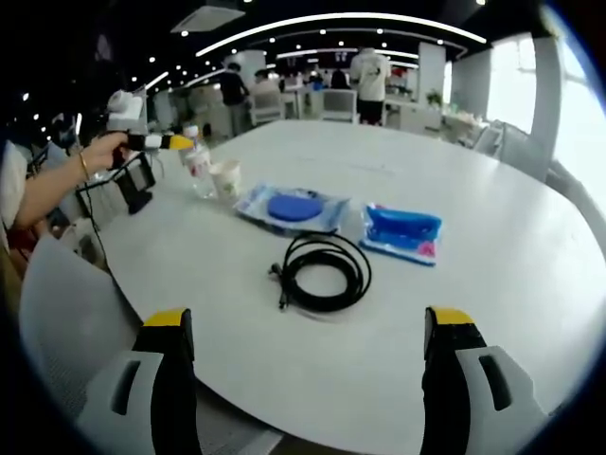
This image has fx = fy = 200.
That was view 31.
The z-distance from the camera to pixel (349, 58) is 2.3 meters.
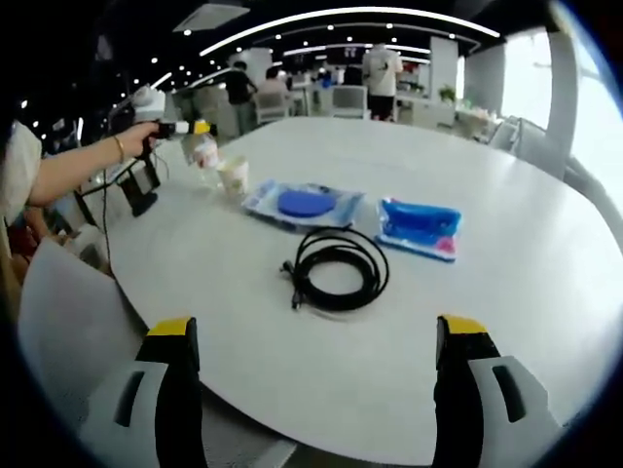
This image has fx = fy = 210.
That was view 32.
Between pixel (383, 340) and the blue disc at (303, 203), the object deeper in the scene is the blue disc at (303, 203).
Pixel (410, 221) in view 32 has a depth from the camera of 0.3 meters.
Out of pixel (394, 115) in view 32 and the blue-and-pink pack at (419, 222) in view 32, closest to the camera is the blue-and-pink pack at (419, 222) in view 32.
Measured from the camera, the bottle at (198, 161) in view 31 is 0.4 meters away.
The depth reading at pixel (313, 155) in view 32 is 0.6 meters.
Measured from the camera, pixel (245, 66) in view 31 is 2.9 meters away.
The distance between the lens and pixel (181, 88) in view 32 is 3.3 meters.
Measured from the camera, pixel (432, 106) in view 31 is 2.5 meters away.
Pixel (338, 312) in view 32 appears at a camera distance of 0.2 meters.
